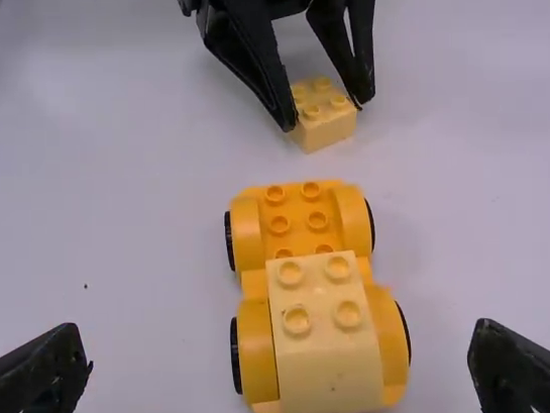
- farther target (the spot at x=525, y=362, the light yellow block located at x=329, y=345): light yellow block located at x=329, y=345
- estimated 3D distance, the spot at x=525, y=362 to the light yellow block located at x=329, y=345 (metres): 0.06
- the spot at x=491, y=183 camera range (metres): 0.21
- distance between the spot at x=175, y=171 and the spot at x=152, y=113 (metres): 0.05
